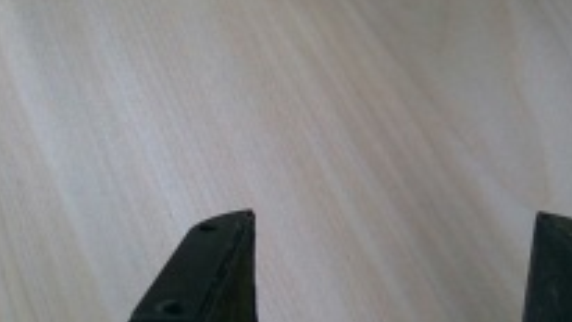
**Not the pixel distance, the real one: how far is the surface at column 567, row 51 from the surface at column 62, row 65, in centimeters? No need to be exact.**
16 centimeters

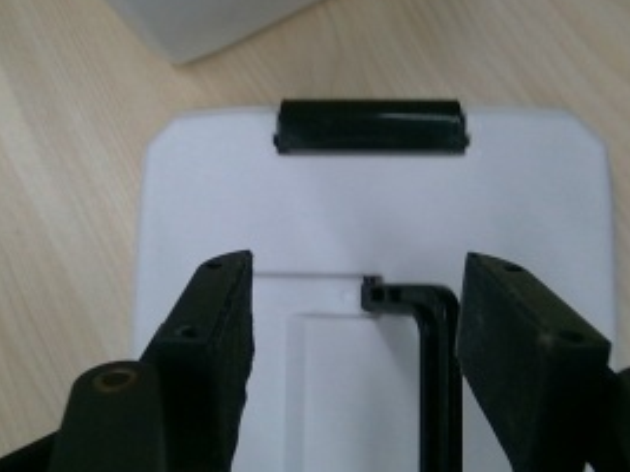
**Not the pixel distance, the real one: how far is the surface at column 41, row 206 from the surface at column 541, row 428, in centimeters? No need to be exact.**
22 centimeters

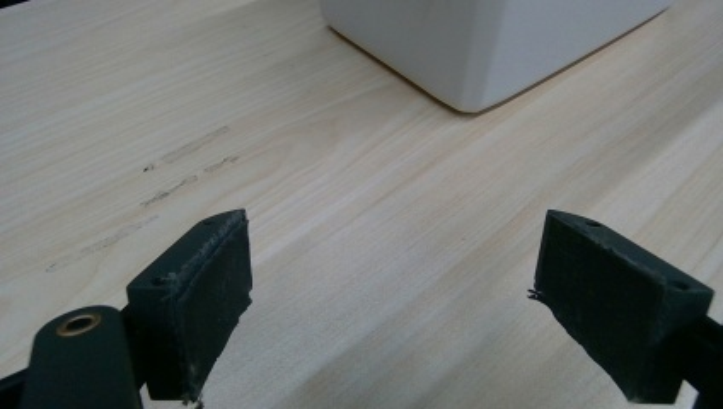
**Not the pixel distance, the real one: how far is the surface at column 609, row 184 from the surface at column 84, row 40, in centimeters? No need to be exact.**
36 centimeters

